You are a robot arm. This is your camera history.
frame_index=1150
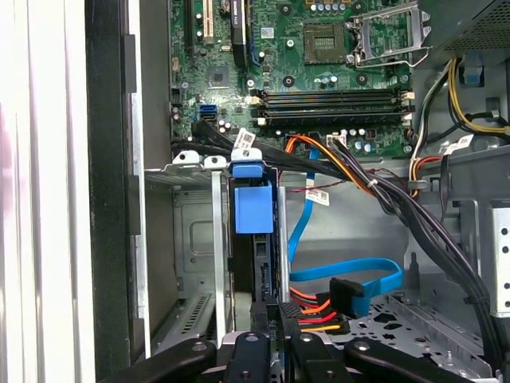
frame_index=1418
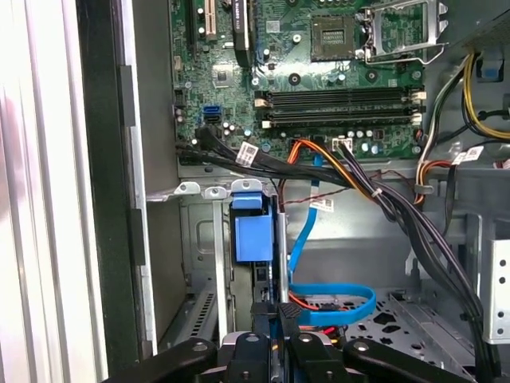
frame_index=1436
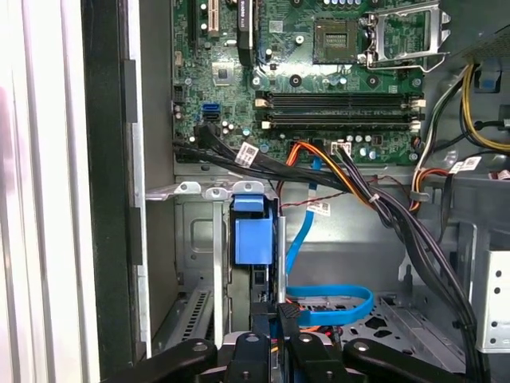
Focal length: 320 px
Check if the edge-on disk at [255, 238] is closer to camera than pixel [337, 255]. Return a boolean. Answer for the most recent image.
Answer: true
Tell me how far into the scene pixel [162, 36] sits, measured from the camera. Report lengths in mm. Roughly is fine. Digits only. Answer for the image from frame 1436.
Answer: 278
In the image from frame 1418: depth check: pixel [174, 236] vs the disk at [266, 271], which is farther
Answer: pixel [174, 236]
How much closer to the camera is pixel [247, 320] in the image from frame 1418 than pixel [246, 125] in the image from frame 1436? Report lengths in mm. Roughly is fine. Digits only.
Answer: 120
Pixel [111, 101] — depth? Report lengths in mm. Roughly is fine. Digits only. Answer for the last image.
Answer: 158
